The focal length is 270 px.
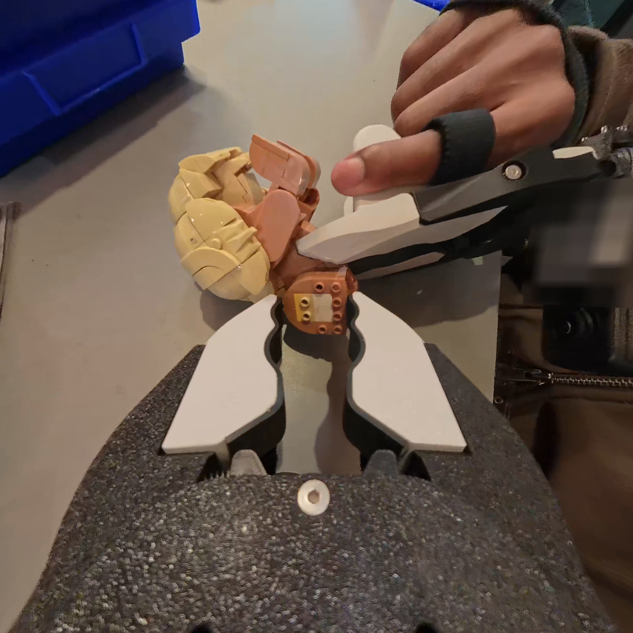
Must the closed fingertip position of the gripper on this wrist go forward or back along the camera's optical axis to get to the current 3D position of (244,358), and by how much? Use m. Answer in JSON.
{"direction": "back", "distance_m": 0.057}

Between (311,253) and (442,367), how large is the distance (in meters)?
0.076

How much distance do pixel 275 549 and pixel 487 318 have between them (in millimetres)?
210

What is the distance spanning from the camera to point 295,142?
0.232 m

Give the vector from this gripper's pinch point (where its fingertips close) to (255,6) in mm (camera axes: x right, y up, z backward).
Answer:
(-67, 334, -150)

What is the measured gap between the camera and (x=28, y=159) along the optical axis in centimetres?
18.1

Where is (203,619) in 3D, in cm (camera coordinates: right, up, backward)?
(-1.6, -4.2, -3.7)

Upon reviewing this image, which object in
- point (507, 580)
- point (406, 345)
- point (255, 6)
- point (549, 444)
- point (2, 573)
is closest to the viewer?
point (507, 580)

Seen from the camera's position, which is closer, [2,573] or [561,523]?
[561,523]

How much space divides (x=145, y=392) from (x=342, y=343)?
0.117 m

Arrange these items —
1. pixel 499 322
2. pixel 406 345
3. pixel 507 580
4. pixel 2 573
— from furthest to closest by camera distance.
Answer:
1. pixel 499 322
2. pixel 2 573
3. pixel 406 345
4. pixel 507 580

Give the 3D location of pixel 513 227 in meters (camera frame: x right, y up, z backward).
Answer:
(0.098, 0.044, -0.132)

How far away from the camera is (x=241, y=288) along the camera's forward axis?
0.129 metres

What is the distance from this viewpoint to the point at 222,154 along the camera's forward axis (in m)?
0.127

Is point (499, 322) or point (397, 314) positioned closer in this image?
point (397, 314)

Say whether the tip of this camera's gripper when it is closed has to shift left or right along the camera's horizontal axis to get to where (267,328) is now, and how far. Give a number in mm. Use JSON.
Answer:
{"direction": "left", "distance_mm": 18}

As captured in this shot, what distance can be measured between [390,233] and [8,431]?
0.671 feet

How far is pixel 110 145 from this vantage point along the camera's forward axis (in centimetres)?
19.9

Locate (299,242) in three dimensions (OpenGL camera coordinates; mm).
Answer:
(-8, 35, -127)

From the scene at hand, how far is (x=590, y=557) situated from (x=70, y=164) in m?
0.390

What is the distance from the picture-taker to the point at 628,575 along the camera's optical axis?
12.4 cm

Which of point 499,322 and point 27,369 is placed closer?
point 27,369

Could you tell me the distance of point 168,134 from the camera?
0.211 meters

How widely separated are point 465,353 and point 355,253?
120 mm

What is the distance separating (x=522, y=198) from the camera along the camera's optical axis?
109mm

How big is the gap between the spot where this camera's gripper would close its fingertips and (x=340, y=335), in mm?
42

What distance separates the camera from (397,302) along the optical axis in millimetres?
192
